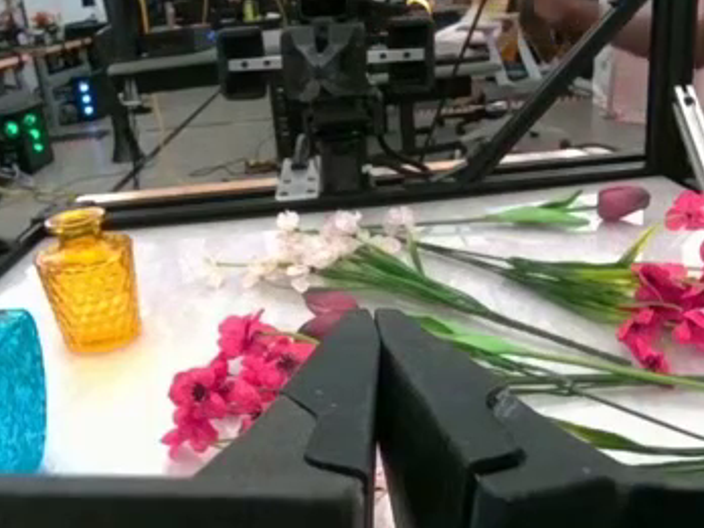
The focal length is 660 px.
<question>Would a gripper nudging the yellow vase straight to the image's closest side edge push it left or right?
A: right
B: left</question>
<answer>B</answer>
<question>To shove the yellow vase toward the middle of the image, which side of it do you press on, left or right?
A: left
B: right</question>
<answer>A</answer>
